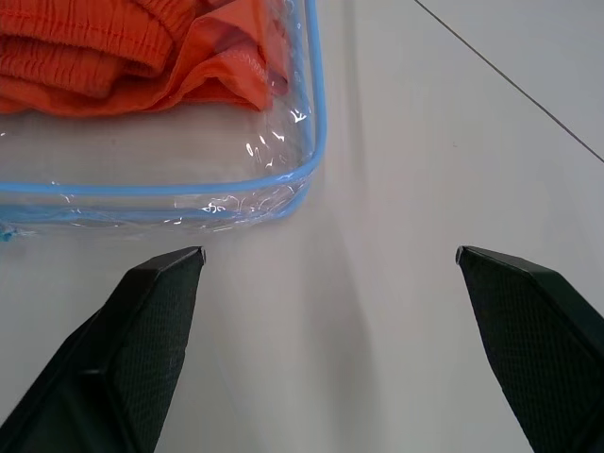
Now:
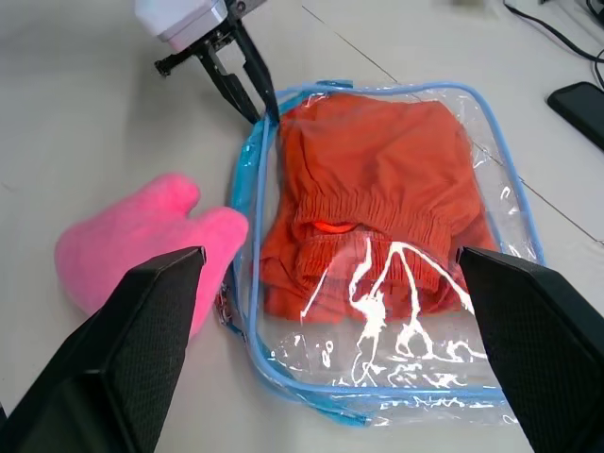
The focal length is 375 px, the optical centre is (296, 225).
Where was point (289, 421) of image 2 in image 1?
out of view
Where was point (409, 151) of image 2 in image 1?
out of view
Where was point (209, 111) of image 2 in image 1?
out of view
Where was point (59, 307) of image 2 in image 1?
out of view
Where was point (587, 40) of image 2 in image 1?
out of view
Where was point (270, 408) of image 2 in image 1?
out of view
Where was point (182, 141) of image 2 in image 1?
out of view
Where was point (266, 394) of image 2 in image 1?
out of view
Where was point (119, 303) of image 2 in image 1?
on the gripper
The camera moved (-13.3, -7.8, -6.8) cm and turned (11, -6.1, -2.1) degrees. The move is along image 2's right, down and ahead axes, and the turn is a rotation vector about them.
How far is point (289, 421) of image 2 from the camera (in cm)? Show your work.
Match in image 1: out of view, so can't triangulate
Depth ≈ 20.2 cm
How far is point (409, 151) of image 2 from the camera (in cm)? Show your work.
Match in image 1: out of view, so can't triangulate
Depth ≈ 28.4 cm
